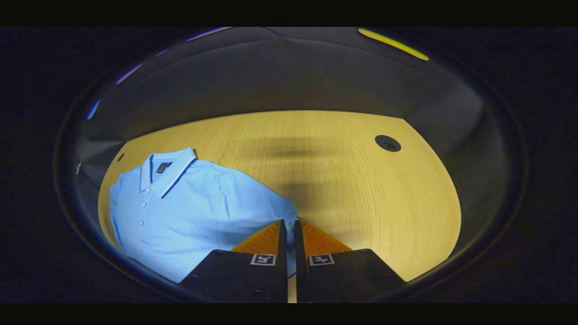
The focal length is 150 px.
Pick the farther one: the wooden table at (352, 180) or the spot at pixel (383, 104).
I'd go with the spot at pixel (383, 104).
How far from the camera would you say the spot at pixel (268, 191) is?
I'd estimate 19.0 cm.
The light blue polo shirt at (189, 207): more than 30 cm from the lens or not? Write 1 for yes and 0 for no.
0
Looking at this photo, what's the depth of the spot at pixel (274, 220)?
Around 16.1 cm.
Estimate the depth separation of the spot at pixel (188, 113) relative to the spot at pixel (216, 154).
7.2 cm, approximately.
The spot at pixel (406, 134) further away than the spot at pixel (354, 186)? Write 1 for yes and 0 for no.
1
